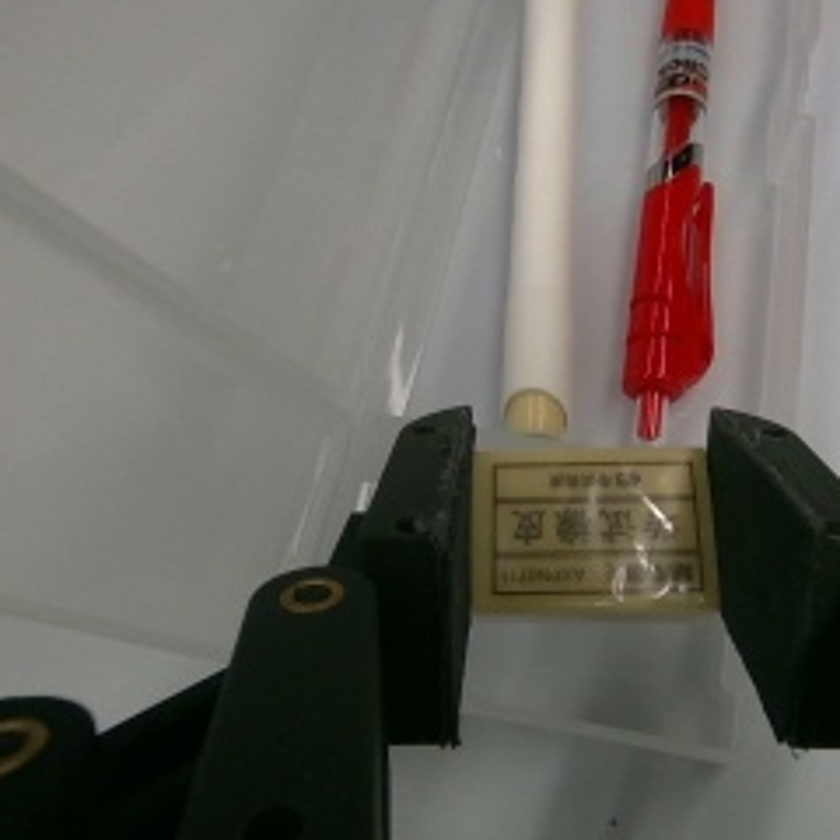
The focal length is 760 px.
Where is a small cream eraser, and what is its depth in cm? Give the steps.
Position in the image: (593, 554)
Endpoints: (596, 449), (596, 614)
Size in pixels = 614 - 449 = 165 px
Actual size ~ 2.0 cm
Depth = focal length * actual size / size in pixels = 760 * 2.0 / 165 = 9.2 cm
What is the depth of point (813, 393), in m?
0.146
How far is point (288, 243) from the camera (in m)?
0.170
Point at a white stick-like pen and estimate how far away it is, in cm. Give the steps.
Position in the image: (540, 225)
Endpoints: (514, 216), (573, 219)
Size in pixels = sqrt((573 - 514)**2 + (219 - 216)**2) = 59 px
Actual size ~ 1.2 cm
Depth = focal length * actual size / size in pixels = 760 * 1.2 / 59 = 15.5 cm
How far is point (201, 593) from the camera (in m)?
0.141
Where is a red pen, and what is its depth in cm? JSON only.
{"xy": [670, 264], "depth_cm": 14.6}
